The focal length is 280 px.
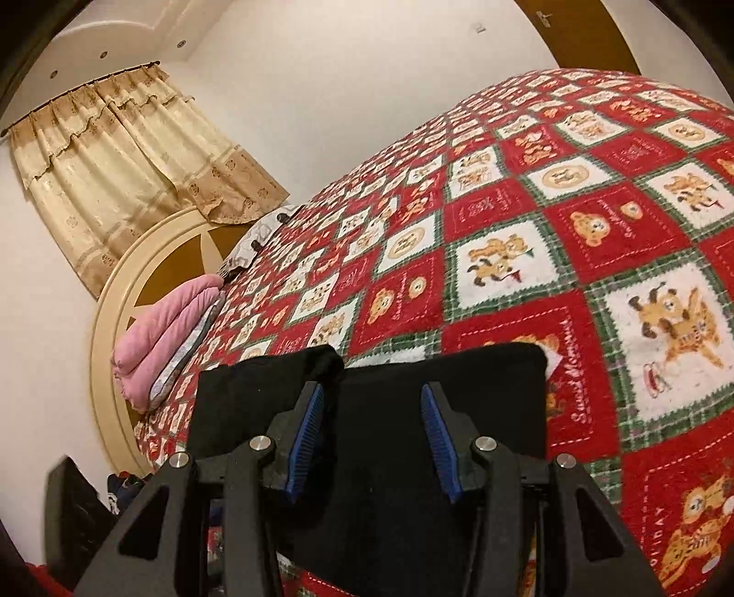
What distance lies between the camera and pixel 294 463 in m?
0.070

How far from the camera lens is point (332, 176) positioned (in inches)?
86.17

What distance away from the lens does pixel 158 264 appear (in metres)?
1.093

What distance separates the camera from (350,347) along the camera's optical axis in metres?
0.244

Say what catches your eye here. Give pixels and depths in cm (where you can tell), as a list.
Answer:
- folded pink blanket (153, 337): 72.3 cm
- cream round headboard (115, 294)
- fleecy quilt (574, 230): 15.5 cm

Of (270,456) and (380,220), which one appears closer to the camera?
(270,456)

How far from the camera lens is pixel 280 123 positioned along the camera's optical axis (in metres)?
1.899

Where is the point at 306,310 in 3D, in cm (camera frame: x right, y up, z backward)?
(-8.9, 0.8, -38.8)

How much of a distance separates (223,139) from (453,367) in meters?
2.202

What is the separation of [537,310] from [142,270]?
4.883ft

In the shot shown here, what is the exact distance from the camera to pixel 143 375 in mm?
657

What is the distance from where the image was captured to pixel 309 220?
92.8 centimetres

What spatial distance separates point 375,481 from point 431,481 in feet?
0.100

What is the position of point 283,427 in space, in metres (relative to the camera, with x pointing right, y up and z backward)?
(-0.029, -0.037, -0.087)

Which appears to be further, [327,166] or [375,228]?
[327,166]

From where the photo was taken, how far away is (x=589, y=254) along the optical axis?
0.136 m

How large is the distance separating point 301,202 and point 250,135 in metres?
0.818
